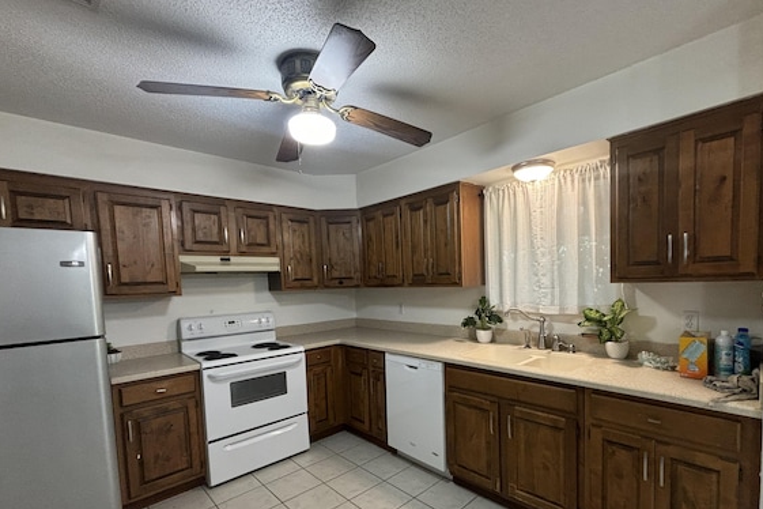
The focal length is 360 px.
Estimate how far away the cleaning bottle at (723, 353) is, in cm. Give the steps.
Opposite edges: (723, 329), (723, 377)
True span: about 22.6 cm
Span in pixels = 377 - 329 = 48 px
Distance = focal length * true span / span in pixels = 360 * 22.6 / 48 = 169.5 cm
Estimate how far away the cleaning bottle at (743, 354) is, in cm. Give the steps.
Opposite edges: (742, 327), (742, 375)
True span: about 22.3 cm
Span in pixels = 375 - 327 = 48 px
Distance = focal length * true span / span in pixels = 360 * 22.3 / 48 = 167.2 cm
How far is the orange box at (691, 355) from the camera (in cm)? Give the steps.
Opposite edges: (693, 331), (693, 379)
True span: about 23.8 cm
Span in pixels = 379 - 331 = 48 px
Distance = focal length * true span / span in pixels = 360 * 23.8 / 48 = 178.5 cm
